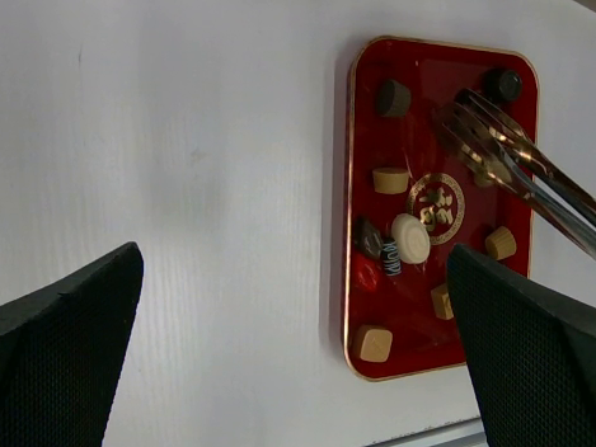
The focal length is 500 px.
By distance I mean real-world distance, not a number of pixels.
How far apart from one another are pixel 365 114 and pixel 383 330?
153mm

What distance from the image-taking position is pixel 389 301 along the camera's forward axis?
370 millimetres

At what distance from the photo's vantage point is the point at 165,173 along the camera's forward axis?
0.980 ft

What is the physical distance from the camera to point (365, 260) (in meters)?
0.348

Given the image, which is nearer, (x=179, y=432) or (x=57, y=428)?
(x=57, y=428)

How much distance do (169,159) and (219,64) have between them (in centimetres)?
6.6

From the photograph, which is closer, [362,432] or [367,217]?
[367,217]

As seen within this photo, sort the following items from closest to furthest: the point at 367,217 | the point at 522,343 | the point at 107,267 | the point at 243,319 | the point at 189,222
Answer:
the point at 522,343, the point at 107,267, the point at 189,222, the point at 243,319, the point at 367,217

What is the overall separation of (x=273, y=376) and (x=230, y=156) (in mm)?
151

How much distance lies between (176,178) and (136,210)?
3.0 centimetres

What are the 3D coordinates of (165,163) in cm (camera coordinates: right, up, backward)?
(-7.9, 3.6, -29.8)

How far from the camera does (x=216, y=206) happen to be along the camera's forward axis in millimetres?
314

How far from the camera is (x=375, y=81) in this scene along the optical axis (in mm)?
342

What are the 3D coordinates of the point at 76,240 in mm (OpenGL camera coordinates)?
(-126, -10, -285)

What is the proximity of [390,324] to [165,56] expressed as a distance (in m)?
0.242

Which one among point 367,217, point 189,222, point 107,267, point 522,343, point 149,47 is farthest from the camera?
point 367,217

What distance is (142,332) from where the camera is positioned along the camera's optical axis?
12.06 inches

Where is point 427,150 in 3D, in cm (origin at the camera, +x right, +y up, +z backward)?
(9.6, 5.4, -36.7)

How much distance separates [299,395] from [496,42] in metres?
0.306

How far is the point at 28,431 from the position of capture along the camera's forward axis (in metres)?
0.090

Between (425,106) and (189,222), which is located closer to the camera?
(189,222)

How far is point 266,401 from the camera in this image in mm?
344

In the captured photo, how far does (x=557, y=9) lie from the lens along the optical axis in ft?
1.322
